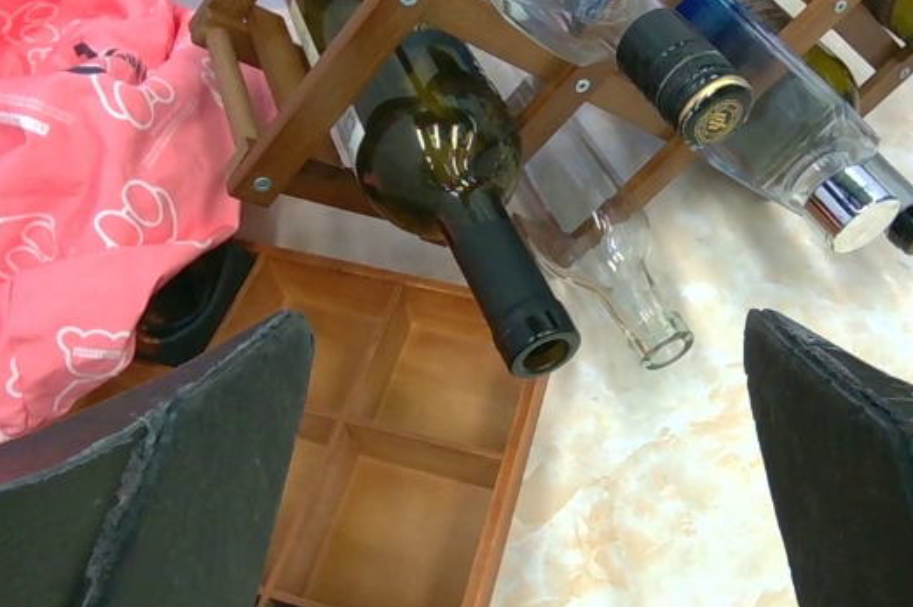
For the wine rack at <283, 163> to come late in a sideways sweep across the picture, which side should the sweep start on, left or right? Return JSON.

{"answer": "right"}

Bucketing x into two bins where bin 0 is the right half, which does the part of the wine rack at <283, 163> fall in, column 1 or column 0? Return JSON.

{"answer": "column 1"}

